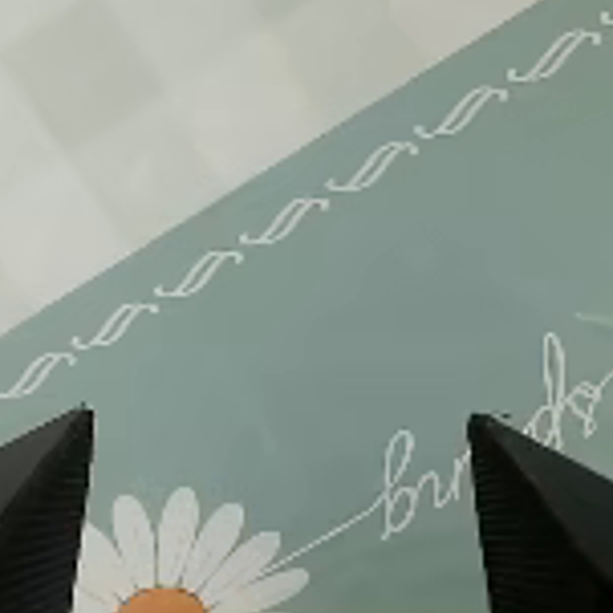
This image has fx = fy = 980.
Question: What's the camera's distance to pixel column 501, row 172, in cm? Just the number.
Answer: 34

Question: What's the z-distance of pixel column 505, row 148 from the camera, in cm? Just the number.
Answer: 34

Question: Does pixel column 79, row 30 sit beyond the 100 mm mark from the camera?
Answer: Yes

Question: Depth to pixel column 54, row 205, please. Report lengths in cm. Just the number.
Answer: 33

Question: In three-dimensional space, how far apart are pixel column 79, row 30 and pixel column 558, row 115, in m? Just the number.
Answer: 0.16

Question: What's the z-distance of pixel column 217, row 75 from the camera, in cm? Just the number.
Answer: 32

